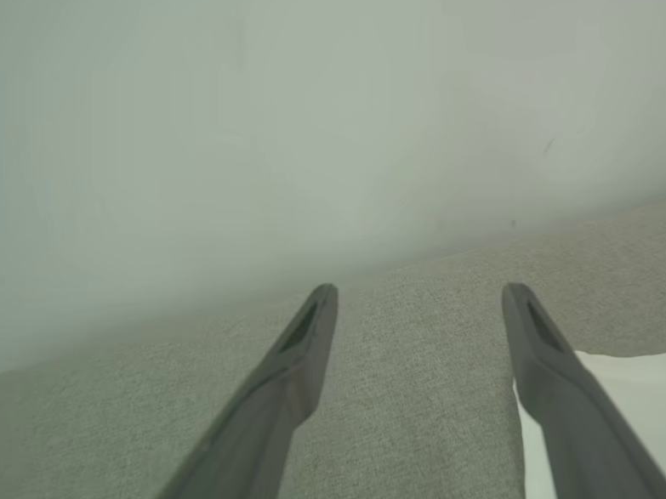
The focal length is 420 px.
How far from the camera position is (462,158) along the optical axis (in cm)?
40.2

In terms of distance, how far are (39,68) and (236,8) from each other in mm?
135

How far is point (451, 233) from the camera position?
1.474 ft

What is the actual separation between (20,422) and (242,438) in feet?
0.869

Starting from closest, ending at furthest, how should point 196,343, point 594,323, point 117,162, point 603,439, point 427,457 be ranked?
1. point 603,439
2. point 427,457
3. point 594,323
4. point 196,343
5. point 117,162

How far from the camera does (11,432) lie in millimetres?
260

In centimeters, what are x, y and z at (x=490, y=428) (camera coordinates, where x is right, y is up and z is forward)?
(7.7, -8.8, 18.8)

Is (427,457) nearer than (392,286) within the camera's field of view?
Yes

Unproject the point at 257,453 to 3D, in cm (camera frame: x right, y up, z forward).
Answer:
(-1.2, -3.4, 6.9)

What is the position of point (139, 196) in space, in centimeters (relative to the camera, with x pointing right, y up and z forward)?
(-15.3, 4.1, 37.3)

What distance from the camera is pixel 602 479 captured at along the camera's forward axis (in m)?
0.053

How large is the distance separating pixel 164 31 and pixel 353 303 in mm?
223

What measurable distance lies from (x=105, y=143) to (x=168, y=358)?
0.174 m

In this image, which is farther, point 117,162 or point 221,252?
point 221,252

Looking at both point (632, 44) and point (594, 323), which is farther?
point (632, 44)

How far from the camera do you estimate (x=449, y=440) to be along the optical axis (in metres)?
0.188

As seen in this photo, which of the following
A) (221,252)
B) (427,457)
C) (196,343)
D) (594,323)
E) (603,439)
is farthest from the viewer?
(221,252)

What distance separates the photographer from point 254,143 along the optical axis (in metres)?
0.363

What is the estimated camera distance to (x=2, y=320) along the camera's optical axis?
1.366 feet

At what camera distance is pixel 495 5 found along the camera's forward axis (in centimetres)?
32.9

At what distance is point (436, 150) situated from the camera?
1.287 feet

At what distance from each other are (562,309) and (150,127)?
323 mm

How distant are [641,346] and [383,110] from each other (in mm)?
270
